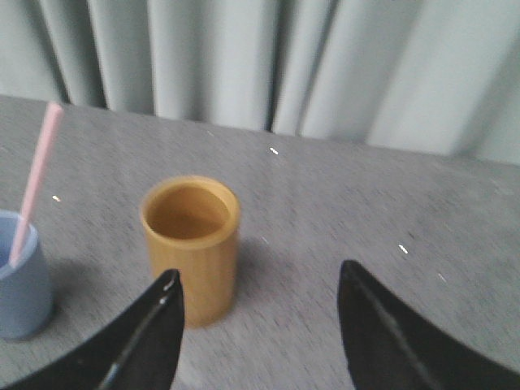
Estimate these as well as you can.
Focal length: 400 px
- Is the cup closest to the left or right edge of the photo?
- left
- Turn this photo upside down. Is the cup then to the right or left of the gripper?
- right
